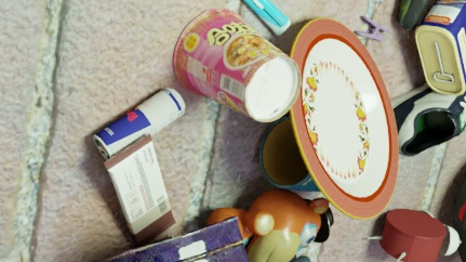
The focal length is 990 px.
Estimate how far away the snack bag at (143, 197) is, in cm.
103.2
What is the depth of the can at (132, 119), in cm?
99.6
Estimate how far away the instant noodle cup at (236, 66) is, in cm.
100.4
